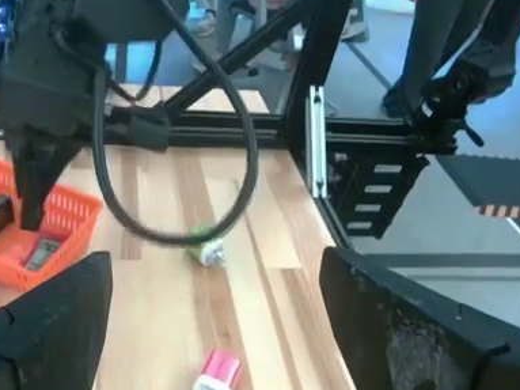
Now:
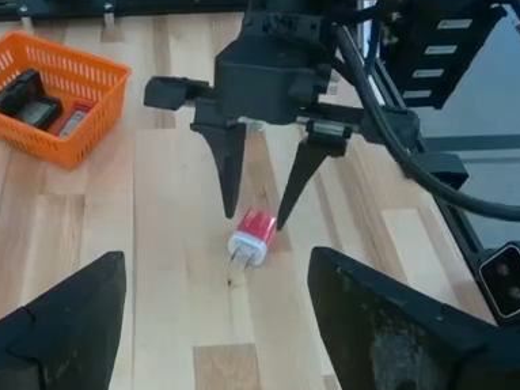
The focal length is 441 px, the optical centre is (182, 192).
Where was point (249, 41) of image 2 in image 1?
moved
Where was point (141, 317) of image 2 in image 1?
out of view
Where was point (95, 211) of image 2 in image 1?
hidden
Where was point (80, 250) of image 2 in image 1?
out of view
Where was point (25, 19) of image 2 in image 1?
out of view
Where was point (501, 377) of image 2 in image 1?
on the gripper
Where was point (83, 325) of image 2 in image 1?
on the gripper
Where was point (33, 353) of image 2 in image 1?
on the gripper
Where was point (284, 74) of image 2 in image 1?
moved
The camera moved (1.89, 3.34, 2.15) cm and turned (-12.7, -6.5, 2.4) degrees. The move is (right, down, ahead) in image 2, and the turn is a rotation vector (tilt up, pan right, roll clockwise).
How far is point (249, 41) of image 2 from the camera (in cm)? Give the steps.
Same point in image 1: it moved, so can't triangulate
Depth ≈ 26.9 cm
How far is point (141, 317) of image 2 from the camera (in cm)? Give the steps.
Same point in image 1: out of view, so can't triangulate
Depth ≈ 33.5 cm
